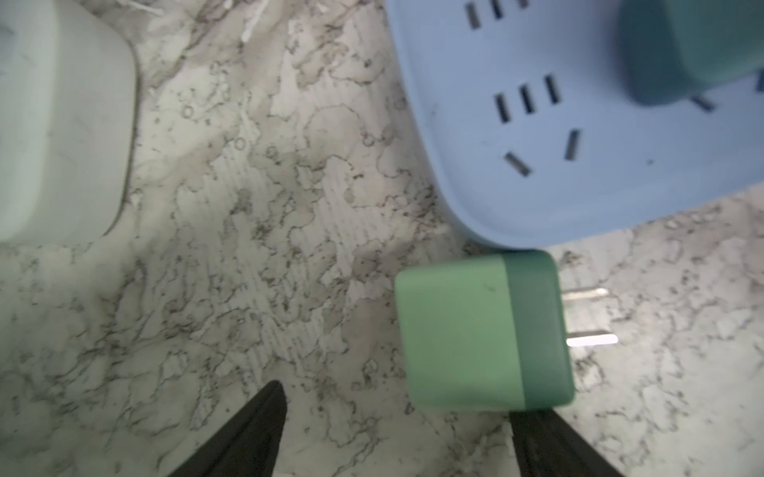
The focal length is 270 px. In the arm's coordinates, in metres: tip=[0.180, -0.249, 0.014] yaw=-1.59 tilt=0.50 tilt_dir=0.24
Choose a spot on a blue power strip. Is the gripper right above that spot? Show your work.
Blue power strip: at (579, 186)
Going straight down, the gripper lands at: (393, 385)
Error right in the image ≈ 0.060 m
Error up in the image ≈ 0.066 m
Image right, in the arm's axes = (cos(yaw), sin(yaw)) = (cos(-1.59), sin(-1.59)) = (-0.019, -1.000)
Image up, in the arm's axes = (-sin(yaw), cos(yaw)) = (1.000, -0.019)
Move = error right × image right + error up × image up = 0.060 × (-0.019, -1.000) + 0.066 × (1.000, -0.019) = (0.065, -0.061) m
Target = tip + move = (0.180, -0.249) + (0.065, -0.061) = (0.245, -0.310) m
Distance to move = √(0.065² + (-0.061)²) = 0.089 m
Lined up (within 0.02 m)? 0.089 ≥ 0.02, so no
